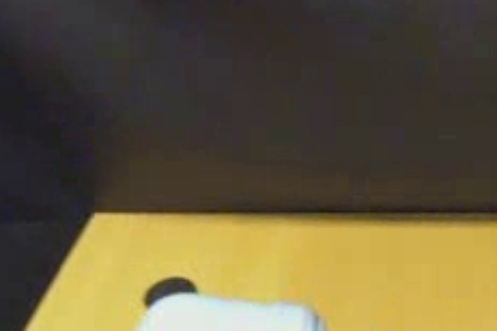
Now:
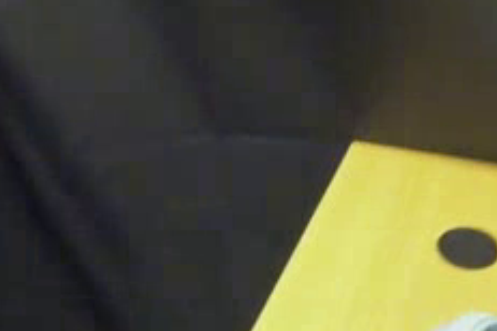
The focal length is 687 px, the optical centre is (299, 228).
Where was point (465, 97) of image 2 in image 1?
[155, 163]
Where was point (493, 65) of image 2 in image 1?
[165, 133]
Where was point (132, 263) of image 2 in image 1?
out of view
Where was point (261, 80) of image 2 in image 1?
out of view
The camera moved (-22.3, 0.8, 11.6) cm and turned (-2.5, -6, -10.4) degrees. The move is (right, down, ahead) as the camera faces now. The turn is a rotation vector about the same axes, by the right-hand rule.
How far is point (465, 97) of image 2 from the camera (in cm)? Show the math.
Match in image 1: (155, 163)
Lens distortion: too large to triangulate
Estimated depth: about 64.5 cm
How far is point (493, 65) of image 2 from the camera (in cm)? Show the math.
Match in image 1: (165, 133)
Lens distortion: too large to triangulate
Estimated depth: about 60.9 cm
